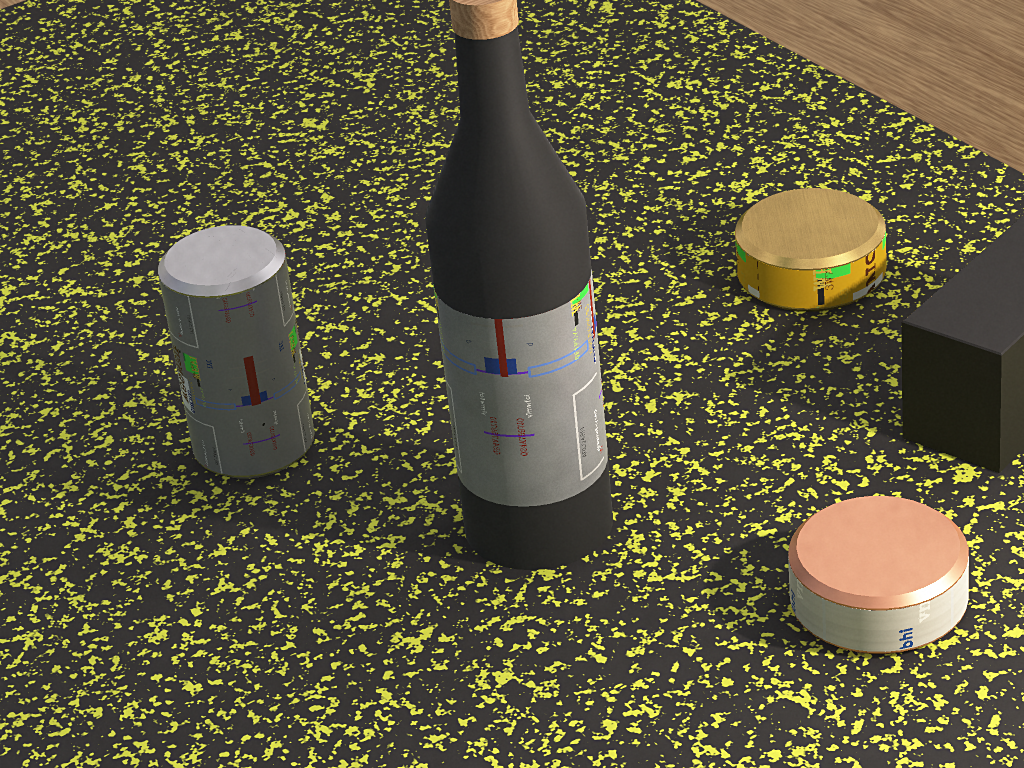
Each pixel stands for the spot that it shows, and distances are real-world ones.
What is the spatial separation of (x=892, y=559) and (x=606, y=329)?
0.299 metres

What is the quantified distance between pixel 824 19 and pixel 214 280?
6.790 feet

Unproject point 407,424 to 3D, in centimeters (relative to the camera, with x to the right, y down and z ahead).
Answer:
(-5.7, 2.2, 143.7)

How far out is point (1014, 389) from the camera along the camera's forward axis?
4.384ft

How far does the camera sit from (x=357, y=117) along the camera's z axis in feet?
5.670

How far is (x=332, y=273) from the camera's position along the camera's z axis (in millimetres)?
1572

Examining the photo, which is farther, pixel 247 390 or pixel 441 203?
pixel 247 390

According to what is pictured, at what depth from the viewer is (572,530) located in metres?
1.315

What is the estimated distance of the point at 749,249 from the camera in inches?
58.69

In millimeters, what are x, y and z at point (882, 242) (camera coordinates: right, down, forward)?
(208, -79, 1491)

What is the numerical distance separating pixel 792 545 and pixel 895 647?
7.0 centimetres

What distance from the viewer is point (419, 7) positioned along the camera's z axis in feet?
6.076

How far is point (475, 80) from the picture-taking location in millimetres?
1195

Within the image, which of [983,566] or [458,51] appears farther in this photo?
[983,566]

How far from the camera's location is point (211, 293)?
1.340m

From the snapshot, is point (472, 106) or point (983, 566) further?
point (983, 566)

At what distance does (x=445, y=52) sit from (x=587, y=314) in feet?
1.863

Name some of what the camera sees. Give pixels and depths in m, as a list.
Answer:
- can (237, 350): 1.359 m
